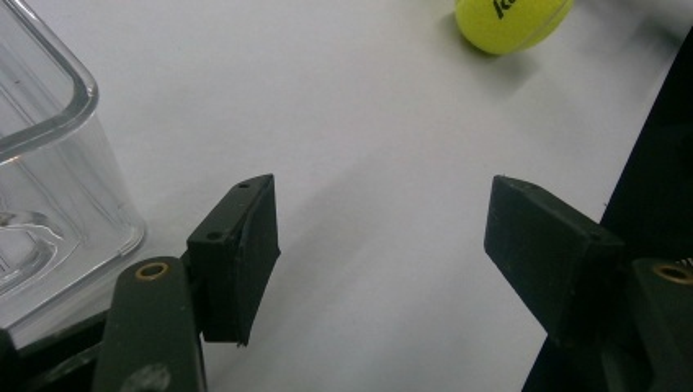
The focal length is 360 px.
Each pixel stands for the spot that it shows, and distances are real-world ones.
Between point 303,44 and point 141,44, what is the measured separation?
0.250 ft

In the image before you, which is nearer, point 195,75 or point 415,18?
point 195,75

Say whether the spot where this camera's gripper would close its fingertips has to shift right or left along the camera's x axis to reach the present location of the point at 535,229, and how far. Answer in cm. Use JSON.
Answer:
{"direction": "right", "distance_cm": 3.4}

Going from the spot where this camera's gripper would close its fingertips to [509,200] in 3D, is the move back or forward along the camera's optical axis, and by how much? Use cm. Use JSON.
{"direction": "back", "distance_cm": 1.8}

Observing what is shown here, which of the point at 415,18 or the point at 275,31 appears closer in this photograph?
the point at 275,31

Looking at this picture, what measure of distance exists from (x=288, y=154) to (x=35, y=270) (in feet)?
0.318

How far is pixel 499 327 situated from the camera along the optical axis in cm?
15.2

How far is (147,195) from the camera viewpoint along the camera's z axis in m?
0.133

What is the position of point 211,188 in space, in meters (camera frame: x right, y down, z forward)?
(-0.054, -0.003, 0.141)

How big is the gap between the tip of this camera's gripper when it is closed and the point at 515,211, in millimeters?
39

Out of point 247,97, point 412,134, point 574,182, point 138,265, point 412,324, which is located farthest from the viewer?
point 574,182

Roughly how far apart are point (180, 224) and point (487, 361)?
133mm

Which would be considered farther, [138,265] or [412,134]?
[412,134]

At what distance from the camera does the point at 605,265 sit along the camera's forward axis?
0.068 metres

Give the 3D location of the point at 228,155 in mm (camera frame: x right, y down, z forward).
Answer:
(-50, -17, 149)

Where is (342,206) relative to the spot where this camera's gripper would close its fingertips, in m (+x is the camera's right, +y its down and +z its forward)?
(-0.012, 0.003, 0.043)

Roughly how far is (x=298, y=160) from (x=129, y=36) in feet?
0.312

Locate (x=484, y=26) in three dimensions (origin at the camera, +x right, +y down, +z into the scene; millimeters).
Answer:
(79, -97, 203)

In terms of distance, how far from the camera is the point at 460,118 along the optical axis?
0.200 m

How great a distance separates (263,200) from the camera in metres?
0.089

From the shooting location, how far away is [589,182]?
211mm

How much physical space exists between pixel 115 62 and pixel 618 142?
29.6 centimetres

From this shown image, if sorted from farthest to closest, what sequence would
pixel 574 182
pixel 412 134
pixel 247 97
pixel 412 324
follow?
1. pixel 574 182
2. pixel 412 134
3. pixel 247 97
4. pixel 412 324

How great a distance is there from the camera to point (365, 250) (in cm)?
14.9

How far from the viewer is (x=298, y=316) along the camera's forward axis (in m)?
0.130

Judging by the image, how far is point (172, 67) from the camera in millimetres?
159

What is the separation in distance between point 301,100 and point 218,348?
0.372ft
